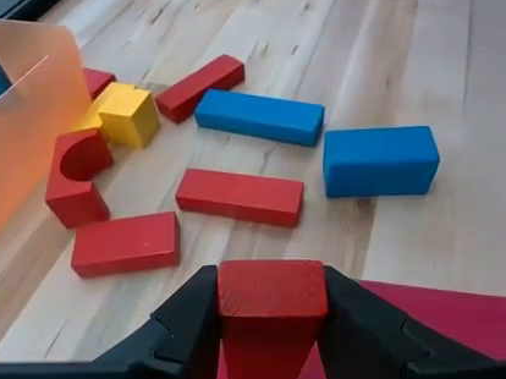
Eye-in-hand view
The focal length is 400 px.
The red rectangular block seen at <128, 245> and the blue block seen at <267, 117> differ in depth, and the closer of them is the red rectangular block.
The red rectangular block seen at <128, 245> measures 31 millimeters across.
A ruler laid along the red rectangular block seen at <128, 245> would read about 62 millimeters.
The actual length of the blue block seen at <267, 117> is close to 93 millimeters.
